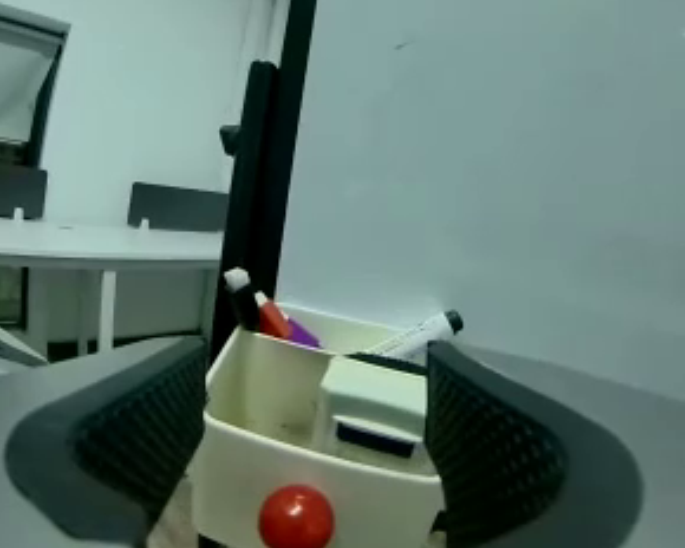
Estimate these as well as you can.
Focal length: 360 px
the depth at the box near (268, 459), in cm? 15.1
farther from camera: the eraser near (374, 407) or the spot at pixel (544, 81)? spot at pixel (544, 81)
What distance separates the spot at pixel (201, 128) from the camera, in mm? 1918
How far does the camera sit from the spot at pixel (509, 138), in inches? 8.1
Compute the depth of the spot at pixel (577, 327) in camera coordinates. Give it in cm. 22.0
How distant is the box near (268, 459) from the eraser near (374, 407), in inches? 2.0
